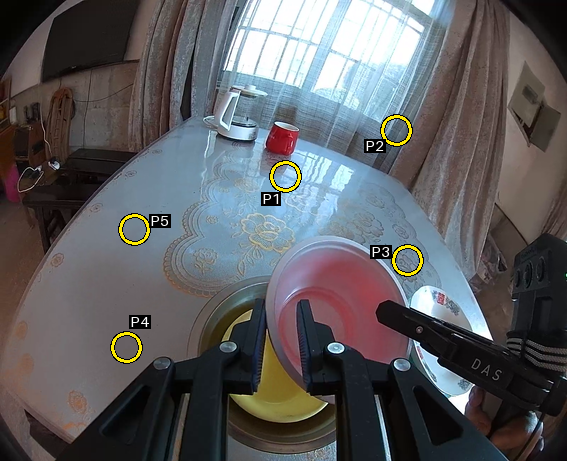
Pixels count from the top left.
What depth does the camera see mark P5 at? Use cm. 27.1
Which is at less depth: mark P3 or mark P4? mark P4
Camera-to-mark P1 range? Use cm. 52.5
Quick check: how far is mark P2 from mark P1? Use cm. 90.3
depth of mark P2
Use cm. 96.4
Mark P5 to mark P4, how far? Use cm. 17.7
